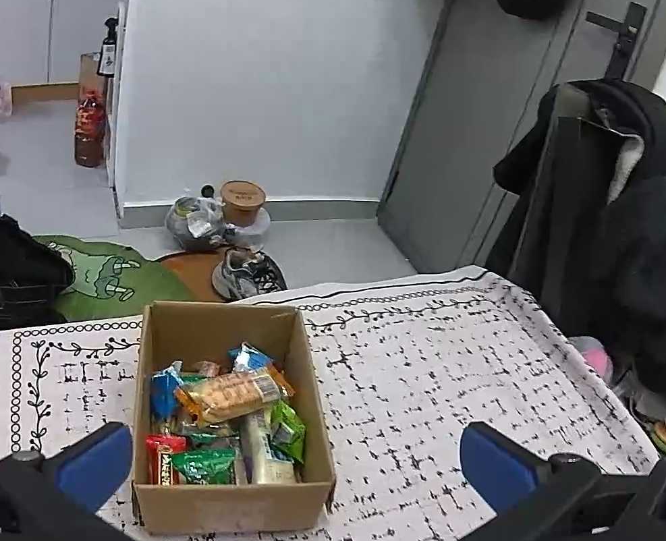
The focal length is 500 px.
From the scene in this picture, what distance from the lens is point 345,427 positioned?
0.519m

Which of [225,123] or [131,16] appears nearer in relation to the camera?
[131,16]

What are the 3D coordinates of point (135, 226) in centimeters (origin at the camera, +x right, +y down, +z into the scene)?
(-61.3, -14.5, 148.3)

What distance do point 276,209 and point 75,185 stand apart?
28.66 inches

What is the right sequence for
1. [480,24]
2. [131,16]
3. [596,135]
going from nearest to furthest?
[596,135]
[131,16]
[480,24]

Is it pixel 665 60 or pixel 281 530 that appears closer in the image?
pixel 281 530

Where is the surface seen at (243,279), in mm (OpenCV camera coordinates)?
(-227, 22, 1261)

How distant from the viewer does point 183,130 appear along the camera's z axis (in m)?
1.410

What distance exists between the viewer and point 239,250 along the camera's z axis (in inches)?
52.88

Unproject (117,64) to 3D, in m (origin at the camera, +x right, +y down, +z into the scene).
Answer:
(-0.659, -0.657, 1.370)

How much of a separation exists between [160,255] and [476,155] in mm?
976

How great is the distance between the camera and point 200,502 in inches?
13.33

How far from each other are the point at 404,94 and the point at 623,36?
820 millimetres

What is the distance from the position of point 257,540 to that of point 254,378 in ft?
0.503

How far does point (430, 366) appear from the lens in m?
0.612

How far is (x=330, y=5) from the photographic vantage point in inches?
52.31

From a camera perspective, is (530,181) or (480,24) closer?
(530,181)

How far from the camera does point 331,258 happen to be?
1.633m

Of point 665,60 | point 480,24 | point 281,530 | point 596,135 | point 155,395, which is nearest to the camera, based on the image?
point 281,530

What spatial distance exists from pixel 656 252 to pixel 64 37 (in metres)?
2.494

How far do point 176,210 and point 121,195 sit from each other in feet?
0.770

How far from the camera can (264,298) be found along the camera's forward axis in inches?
26.28

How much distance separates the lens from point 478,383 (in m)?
0.591
